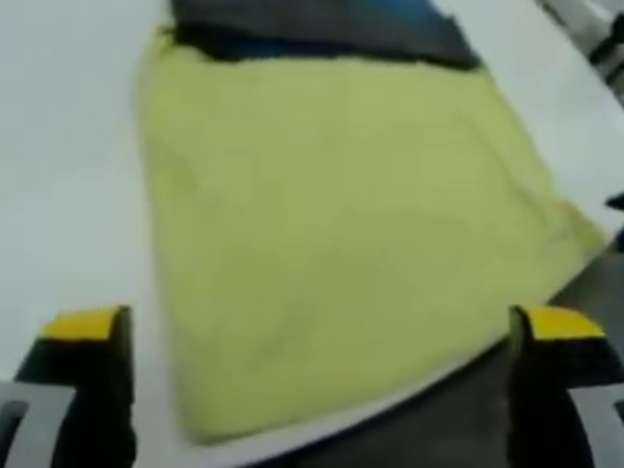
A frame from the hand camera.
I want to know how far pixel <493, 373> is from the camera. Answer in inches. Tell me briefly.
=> In this image, the depth of pixel <493, 373> is roughly 8.7 inches.
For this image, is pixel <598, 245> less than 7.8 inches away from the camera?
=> No
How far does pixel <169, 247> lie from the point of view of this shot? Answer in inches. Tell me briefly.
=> In this image, the depth of pixel <169, 247> is roughly 6.8 inches.
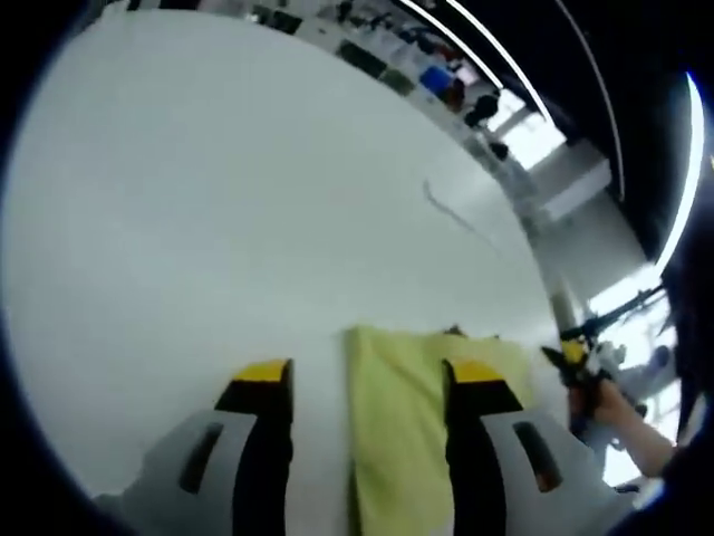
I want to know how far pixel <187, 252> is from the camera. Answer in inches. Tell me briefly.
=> In this image, the depth of pixel <187, 252> is roughly 5.1 inches.
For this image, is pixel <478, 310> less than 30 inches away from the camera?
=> Yes
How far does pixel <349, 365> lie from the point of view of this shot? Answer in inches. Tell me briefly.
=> In this image, the depth of pixel <349, 365> is roughly 6.5 inches.
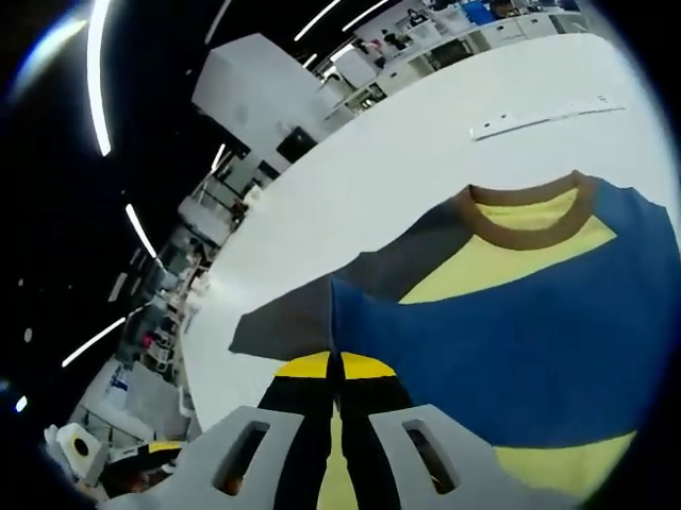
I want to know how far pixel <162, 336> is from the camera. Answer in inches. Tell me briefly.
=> In this image, the depth of pixel <162, 336> is roughly 186.4 inches.
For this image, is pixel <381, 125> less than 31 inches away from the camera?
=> Yes
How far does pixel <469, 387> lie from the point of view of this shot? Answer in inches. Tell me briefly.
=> In this image, the depth of pixel <469, 387> is roughly 4.2 inches.
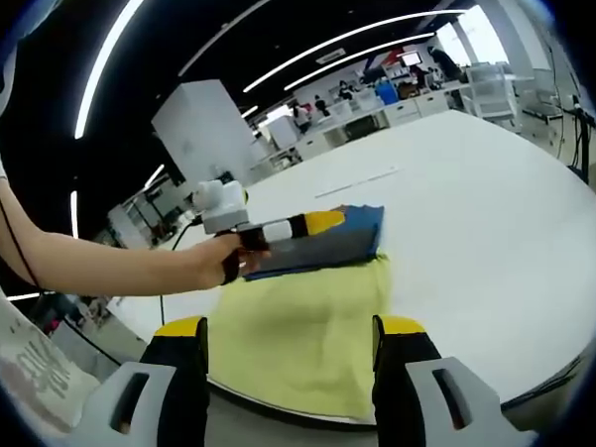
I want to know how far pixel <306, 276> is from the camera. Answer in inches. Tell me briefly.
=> In this image, the depth of pixel <306, 276> is roughly 14.5 inches.
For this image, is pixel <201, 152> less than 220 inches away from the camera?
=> Yes
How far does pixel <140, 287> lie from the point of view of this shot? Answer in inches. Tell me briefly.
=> In this image, the depth of pixel <140, 287> is roughly 7.3 inches.
